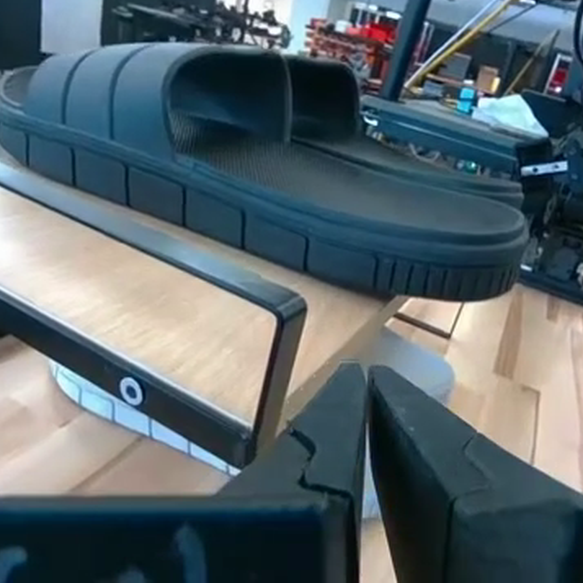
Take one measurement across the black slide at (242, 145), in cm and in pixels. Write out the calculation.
Physical size ≈ 21.7 cm
Opposite edges: (36, 68), (524, 250)
Size in the image = sqrt((524 - 36)^2 + (250 - 68)^2) = 521 px
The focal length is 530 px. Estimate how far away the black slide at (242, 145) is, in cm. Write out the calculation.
Depth = focal length * physical size / size in the image = 530 * 21.7 / 521 = 22.1 cm
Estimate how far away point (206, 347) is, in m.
0.15
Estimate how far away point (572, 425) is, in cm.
42.2
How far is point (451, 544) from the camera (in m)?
0.06
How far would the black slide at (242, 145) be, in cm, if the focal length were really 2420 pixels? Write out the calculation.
Depth = focal length * physical size / size in the image = 2420 * 21.7 / 521 = 100.8 cm
